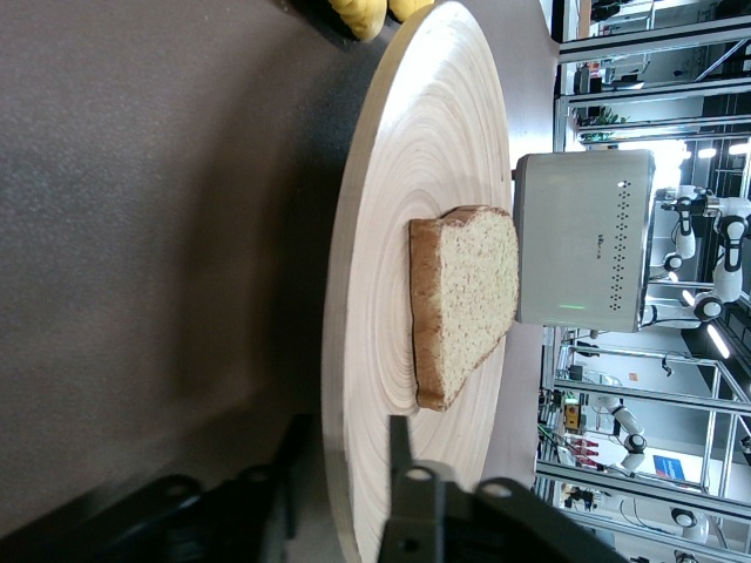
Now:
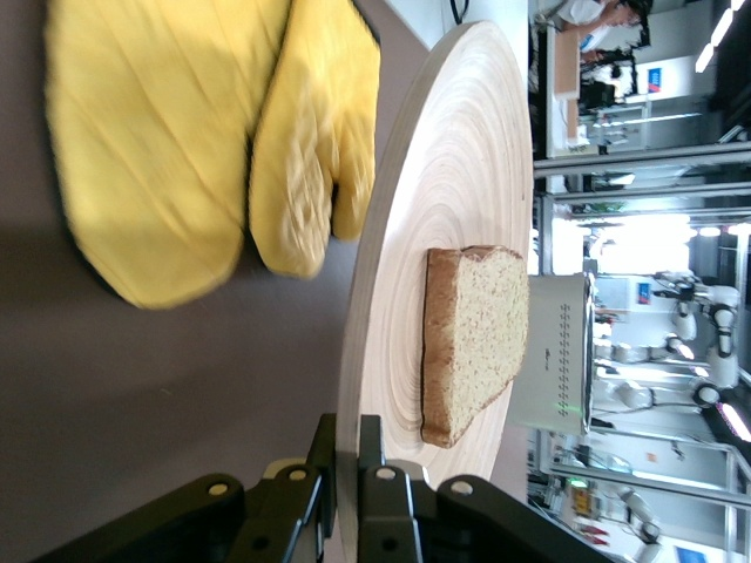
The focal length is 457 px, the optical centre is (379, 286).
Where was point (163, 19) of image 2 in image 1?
out of view
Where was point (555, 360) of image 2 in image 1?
[609, 246]
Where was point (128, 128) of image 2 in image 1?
out of view
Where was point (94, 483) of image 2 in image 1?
[8, 294]
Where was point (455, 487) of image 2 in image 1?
on the gripper
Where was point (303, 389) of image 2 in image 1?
hidden
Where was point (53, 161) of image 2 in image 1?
out of view
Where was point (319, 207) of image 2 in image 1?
out of view
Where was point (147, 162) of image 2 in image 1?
out of view
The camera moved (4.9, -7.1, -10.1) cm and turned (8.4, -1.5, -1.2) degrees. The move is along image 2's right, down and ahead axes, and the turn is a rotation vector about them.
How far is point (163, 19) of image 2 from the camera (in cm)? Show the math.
In image 1: out of view, so can't triangulate
Depth: about 19.8 cm
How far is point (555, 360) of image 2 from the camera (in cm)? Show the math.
In image 1: (609, 246)
Lens distortion: small
Corrected for the turn = (609, 246) rotated by (-8.4, 1.5, 1.2) degrees = (624, 318)
Parallax in x = 624 - 555 = 69 px
Pixels from centre = 624 - 379 = 245 px
Depth = (focal length * move right - pixels from centre * move ahead) / parallax = (457 * 4.9 - 245 * (-10.1)) / 69 = (2239.3 - (-2474.5)) / 69 = 4713.8 / 69 = 68.3 cm
